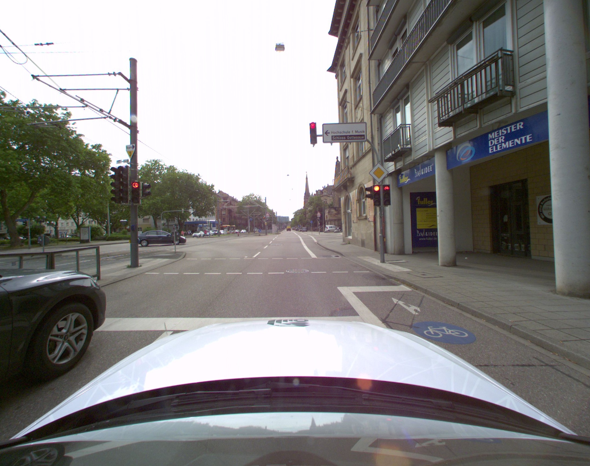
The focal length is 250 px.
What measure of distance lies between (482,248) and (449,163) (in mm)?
5910

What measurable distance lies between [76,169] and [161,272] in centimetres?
4267

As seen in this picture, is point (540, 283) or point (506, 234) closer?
point (540, 283)

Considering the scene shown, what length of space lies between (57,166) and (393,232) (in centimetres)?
3582

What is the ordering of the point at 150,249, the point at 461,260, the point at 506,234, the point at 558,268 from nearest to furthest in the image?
the point at 558,268 < the point at 461,260 < the point at 506,234 < the point at 150,249

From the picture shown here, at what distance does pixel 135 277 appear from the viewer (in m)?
7.34

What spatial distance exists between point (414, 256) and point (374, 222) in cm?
287

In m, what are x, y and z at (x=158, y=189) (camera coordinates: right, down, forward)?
(-37.65, -11.90, 67.00)

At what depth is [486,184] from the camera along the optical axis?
38.0ft

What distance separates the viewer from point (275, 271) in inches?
338

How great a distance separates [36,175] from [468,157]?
37657 mm

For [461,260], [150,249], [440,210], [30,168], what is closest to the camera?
[440,210]

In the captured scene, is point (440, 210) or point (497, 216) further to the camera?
point (497, 216)

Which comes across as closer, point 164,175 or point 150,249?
point 150,249

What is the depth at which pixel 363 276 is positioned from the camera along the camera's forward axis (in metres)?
7.48

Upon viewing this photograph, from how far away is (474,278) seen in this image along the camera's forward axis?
21.1 feet

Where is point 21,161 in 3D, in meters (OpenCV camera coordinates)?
(-29.76, -7.60, 25.65)

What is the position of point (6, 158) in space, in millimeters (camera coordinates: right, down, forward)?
(-27909, -7078, 22754)

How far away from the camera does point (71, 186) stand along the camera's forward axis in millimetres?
28350

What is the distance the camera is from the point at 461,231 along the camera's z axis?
12502 mm

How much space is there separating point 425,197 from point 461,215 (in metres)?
1.90

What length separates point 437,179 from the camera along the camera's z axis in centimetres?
873

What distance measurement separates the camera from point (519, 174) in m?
9.93
